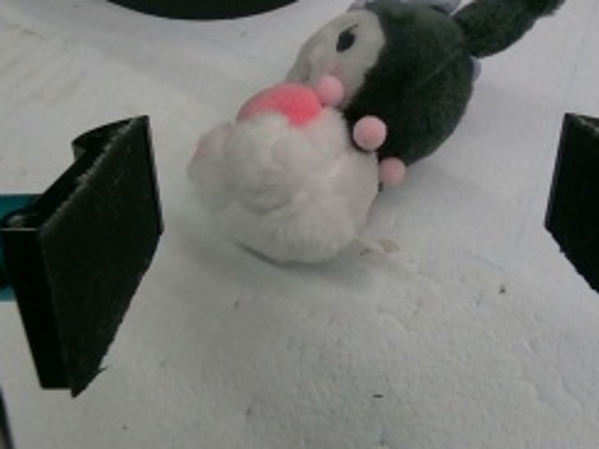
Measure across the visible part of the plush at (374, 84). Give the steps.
Actual size ≈ 5.5 cm
Edge pixels: (320, 30), (438, 148)
Apparent size = √((438 − 320)² + (148 − 30)²) = 167 px
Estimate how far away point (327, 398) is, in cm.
15.2
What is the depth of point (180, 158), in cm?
20.6
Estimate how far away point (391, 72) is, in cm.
16.1
